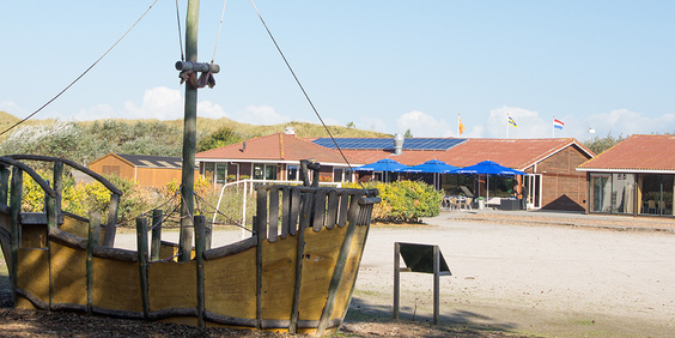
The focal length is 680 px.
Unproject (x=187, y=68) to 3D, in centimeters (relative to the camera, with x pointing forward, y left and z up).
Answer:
(764, 167, 111)

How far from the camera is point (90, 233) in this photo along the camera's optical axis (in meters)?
7.43

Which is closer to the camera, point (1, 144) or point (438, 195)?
point (438, 195)

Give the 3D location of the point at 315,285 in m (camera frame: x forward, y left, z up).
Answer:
(7.17, 0.23, -1.22)

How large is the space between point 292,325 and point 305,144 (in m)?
35.1

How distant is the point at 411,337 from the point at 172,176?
1452 inches

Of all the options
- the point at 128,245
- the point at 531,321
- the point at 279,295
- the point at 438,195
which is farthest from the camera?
the point at 438,195

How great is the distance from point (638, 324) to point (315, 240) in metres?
4.83

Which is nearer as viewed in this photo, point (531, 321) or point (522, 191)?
point (531, 321)

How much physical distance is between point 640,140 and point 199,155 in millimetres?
25353

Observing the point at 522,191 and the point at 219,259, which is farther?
the point at 522,191

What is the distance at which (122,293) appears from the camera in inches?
292

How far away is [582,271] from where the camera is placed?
14.0 m

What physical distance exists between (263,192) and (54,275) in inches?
102

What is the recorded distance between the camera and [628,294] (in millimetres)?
11329

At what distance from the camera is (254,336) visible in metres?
6.88

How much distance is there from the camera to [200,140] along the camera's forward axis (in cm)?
6625

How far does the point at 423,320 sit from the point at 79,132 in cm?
5051

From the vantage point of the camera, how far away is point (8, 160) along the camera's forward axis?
790 cm

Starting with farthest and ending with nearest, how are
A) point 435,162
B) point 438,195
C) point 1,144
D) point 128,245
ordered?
point 1,144 > point 435,162 > point 438,195 > point 128,245

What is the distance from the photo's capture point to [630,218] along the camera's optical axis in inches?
1264

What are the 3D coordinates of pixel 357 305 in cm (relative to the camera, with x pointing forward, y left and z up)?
(990, -29, -197)

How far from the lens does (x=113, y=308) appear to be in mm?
7448
